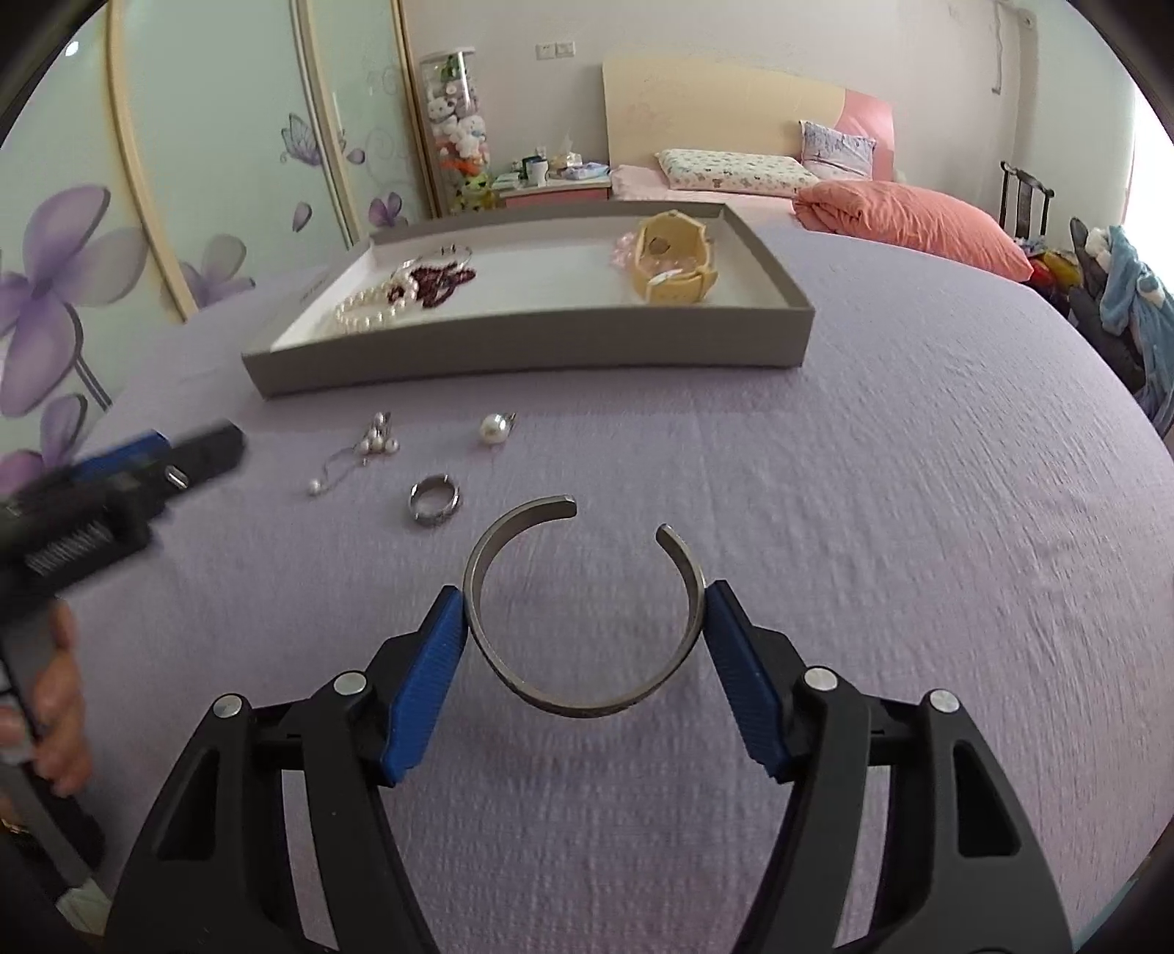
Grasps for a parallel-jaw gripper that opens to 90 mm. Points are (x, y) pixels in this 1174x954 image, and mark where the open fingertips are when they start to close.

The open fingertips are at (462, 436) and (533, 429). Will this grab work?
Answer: Yes

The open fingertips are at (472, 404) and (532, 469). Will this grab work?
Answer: Yes

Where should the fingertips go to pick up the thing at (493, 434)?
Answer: [[463, 431], [533, 430]]

